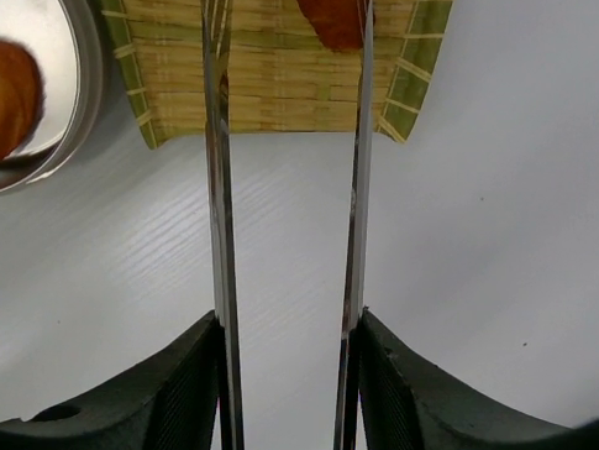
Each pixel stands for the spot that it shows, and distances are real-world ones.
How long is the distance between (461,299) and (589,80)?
150mm

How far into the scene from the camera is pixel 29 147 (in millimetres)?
236

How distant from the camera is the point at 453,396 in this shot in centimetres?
8.3

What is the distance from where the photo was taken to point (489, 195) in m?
0.296

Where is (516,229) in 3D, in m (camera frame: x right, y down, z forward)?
(0.139, 0.003, 0.308)

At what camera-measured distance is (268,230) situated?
279mm

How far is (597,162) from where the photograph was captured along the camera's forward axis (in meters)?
0.301

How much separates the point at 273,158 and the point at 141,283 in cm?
10.4

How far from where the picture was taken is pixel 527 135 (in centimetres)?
28.6

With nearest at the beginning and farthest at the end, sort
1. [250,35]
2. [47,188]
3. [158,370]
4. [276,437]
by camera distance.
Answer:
1. [158,370]
2. [250,35]
3. [47,188]
4. [276,437]

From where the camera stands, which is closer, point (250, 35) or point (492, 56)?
point (250, 35)

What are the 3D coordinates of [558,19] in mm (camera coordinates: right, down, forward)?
(140, -111, 265)

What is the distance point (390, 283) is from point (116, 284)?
16.6cm

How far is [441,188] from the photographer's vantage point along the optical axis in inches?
11.38

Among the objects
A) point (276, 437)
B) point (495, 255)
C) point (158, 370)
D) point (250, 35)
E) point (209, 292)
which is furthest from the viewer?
point (276, 437)

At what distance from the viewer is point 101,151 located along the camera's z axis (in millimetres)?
249

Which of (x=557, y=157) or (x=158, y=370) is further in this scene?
(x=557, y=157)

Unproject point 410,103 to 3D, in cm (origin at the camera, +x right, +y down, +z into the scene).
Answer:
(5.3, -5.8, 23.6)

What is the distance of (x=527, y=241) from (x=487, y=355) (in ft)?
0.291

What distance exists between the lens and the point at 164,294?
282mm

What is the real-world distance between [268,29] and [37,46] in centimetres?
10.5

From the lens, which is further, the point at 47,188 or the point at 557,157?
the point at 557,157

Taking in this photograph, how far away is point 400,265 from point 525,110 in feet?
0.376
